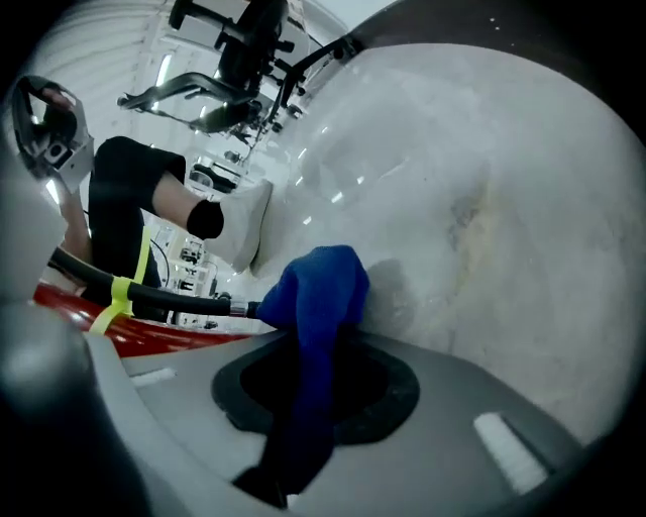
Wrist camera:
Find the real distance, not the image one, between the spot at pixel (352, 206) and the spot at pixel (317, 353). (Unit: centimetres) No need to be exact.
11 centimetres.
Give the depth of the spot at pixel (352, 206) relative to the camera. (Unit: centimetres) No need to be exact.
12 centimetres.
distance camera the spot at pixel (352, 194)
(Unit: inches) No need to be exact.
5 inches.
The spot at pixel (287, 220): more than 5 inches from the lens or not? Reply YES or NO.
YES.
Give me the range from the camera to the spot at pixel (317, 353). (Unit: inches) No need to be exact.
3 inches.
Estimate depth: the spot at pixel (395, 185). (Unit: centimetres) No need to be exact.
9 centimetres.
